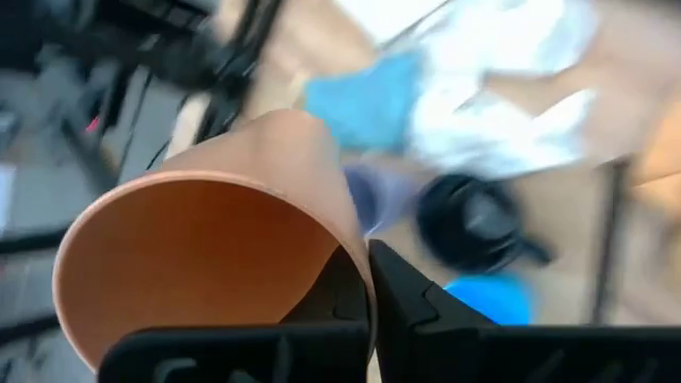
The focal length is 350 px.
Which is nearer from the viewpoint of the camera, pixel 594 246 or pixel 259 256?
pixel 259 256

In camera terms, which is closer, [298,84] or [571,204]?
[571,204]

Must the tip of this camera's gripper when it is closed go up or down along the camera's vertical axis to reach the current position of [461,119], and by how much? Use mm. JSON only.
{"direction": "up", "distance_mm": 103}

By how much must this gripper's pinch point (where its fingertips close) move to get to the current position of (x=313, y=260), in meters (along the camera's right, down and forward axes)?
(-0.022, 0.012, 0.053)

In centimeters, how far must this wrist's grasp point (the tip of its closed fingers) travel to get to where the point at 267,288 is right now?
6.2

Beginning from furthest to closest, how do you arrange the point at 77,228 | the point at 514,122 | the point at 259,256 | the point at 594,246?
the point at 514,122 → the point at 594,246 → the point at 259,256 → the point at 77,228

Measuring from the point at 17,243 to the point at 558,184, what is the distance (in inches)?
31.17

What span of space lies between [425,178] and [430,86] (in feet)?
0.384

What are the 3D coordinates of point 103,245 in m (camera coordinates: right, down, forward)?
(-0.063, 0.014, 0.092)

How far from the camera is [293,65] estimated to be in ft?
2.045

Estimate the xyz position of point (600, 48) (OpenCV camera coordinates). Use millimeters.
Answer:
(281, -156, 367)

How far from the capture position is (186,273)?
131mm

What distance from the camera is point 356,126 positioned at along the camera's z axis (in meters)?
0.522

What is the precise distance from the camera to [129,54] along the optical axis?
0.521 meters

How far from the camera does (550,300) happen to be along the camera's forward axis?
361 millimetres

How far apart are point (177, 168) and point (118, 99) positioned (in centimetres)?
112.9

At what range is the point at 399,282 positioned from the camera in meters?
0.077

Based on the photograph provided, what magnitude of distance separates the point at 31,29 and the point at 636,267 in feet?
2.447

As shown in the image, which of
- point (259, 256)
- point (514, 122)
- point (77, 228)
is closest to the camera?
point (77, 228)

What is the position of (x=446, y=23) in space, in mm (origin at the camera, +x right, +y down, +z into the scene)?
(136, -215, 434)

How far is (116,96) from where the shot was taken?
99.8 cm

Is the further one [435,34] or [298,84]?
[298,84]

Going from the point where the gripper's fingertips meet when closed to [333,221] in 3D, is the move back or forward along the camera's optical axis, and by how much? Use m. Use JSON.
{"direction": "back", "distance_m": 0.031}

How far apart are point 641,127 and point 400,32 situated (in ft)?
0.927

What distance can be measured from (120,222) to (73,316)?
0.083 feet

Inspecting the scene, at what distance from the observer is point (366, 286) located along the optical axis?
3.05 inches

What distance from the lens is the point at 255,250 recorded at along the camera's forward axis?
0.165m
